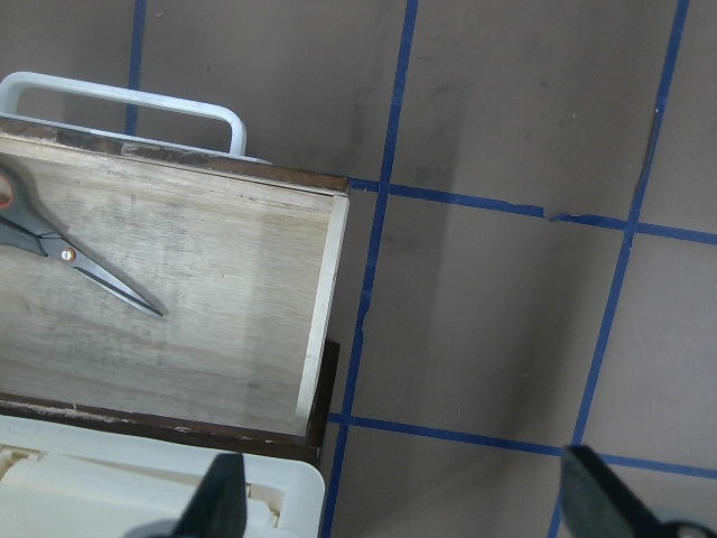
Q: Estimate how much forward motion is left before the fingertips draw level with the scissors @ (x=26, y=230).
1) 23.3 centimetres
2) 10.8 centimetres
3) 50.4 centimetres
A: 1
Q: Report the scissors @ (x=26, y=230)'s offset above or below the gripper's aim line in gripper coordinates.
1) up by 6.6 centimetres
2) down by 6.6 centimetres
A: 1
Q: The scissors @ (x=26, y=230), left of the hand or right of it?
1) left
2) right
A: 1
